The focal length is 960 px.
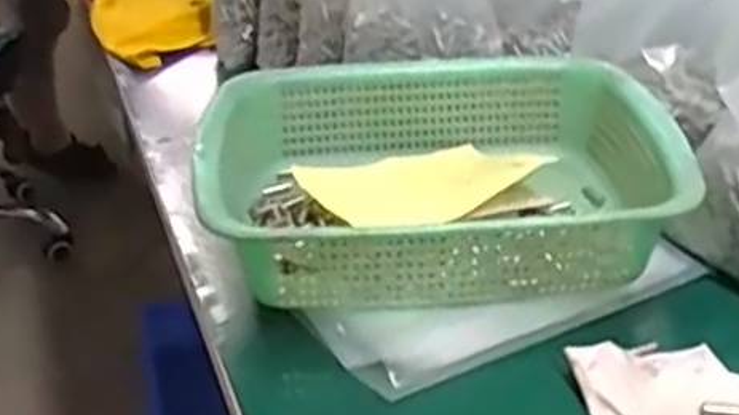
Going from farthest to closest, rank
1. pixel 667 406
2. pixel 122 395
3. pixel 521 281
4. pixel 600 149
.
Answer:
pixel 122 395
pixel 600 149
pixel 521 281
pixel 667 406

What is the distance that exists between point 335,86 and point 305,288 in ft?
0.629

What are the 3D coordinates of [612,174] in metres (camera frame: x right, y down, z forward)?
(0.167, -0.023, 0.655)

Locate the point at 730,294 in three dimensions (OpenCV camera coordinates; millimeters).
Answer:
(224, 54, 592)

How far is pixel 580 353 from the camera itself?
522 mm

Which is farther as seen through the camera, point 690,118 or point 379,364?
point 690,118

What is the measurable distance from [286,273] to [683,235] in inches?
9.87

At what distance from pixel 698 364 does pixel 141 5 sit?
837mm

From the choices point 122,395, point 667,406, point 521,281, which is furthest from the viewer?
point 122,395

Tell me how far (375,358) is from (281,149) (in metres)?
0.217

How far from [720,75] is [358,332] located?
0.921ft

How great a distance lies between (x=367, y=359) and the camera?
0.546 metres

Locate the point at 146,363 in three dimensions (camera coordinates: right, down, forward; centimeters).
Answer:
(-36.8, 25.6, 161.2)

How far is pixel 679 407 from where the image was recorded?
0.505m

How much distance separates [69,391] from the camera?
5.605 ft

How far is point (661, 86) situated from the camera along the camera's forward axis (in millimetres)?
678

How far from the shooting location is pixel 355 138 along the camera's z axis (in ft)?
2.360

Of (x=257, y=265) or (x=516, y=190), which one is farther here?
(x=516, y=190)

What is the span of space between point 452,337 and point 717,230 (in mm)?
178

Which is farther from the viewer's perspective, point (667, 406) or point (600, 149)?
point (600, 149)

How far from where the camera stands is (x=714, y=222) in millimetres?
583

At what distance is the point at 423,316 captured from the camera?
1.852 ft

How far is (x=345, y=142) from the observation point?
28.32 inches
